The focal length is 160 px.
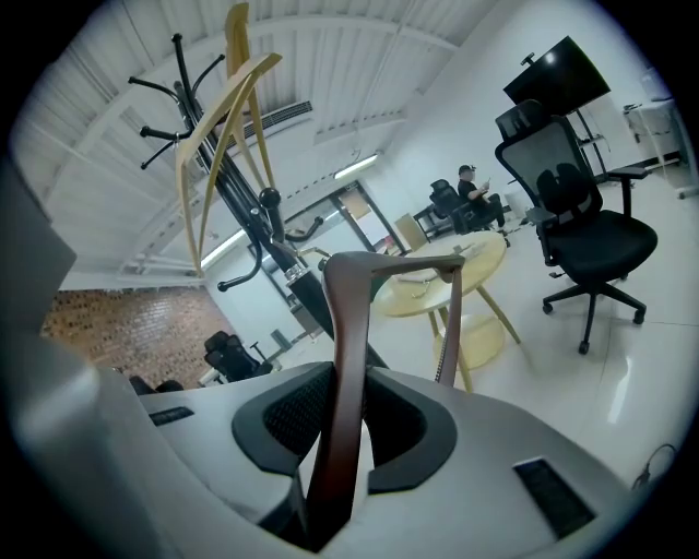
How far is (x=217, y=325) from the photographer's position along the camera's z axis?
521.8 centimetres

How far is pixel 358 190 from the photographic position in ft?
25.574

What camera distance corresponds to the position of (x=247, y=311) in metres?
6.229

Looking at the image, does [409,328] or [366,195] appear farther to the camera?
[366,195]

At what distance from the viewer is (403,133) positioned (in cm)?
518.7

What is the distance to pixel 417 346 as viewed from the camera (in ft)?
7.989

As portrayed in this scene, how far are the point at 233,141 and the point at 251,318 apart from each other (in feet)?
19.782

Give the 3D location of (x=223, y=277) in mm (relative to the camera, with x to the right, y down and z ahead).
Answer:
(-4955, -151, 6062)

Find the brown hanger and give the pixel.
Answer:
(346, 359)

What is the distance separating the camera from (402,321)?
3.326m

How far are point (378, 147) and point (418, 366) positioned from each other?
850.8 cm

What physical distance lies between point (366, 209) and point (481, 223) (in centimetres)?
566.4

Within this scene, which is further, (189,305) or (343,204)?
(343,204)

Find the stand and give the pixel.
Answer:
[235, 197]

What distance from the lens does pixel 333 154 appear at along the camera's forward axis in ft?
17.296

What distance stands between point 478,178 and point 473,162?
57.4 centimetres

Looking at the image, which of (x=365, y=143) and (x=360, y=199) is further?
(x=360, y=199)

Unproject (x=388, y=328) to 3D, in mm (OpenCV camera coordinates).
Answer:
(972, 1008, 3464)

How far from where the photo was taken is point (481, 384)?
3.718ft
